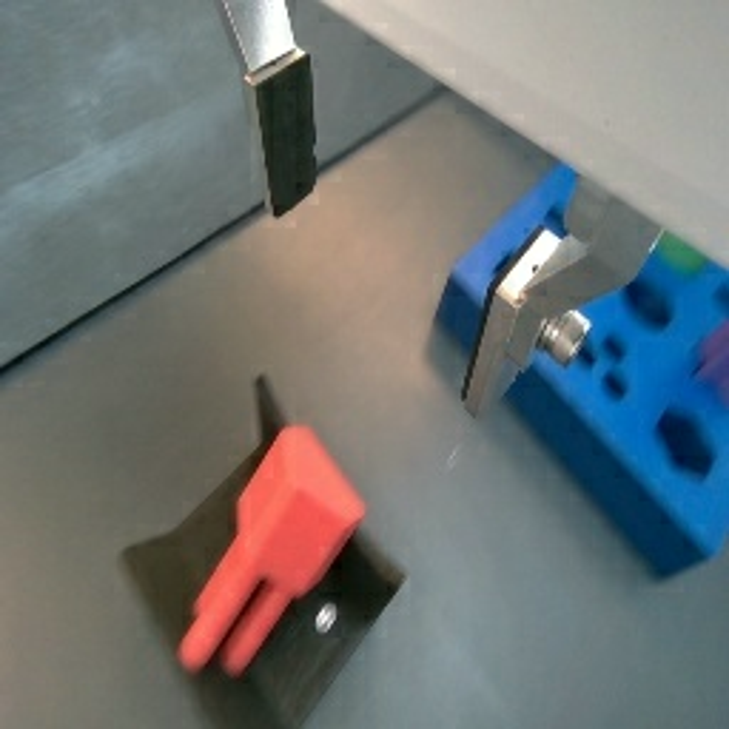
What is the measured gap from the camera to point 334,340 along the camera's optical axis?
14.67 inches

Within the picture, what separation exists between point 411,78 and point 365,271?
0.218 metres

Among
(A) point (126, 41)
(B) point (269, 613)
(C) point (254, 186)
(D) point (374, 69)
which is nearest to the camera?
(B) point (269, 613)

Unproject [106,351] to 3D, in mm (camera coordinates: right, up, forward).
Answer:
(-192, 8, 340)

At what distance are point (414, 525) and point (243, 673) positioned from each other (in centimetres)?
13.2

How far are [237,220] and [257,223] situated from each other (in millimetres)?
18

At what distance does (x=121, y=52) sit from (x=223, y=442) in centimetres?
24.4

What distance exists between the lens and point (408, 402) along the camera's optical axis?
1.174 ft

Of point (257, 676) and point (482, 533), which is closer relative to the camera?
point (257, 676)

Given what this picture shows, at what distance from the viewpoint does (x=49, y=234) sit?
327 millimetres

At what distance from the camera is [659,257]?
39.3cm

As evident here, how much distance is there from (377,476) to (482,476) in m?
0.082

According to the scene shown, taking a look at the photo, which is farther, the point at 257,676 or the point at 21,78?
the point at 21,78

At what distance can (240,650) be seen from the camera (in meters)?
0.247

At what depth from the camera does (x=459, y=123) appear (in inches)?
20.46

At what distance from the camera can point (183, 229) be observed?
37.9cm

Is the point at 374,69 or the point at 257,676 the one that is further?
the point at 374,69

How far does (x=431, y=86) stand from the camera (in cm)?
53.0

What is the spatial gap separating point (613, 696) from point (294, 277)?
0.331m

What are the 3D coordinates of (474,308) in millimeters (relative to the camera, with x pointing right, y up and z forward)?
(93, 33, 352)

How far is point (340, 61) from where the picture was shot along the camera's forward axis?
45.5 cm

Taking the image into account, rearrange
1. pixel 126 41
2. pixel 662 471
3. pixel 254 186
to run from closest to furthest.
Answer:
pixel 662 471
pixel 126 41
pixel 254 186

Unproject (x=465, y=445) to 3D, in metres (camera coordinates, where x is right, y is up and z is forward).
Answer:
(0.086, -0.048, 0.349)
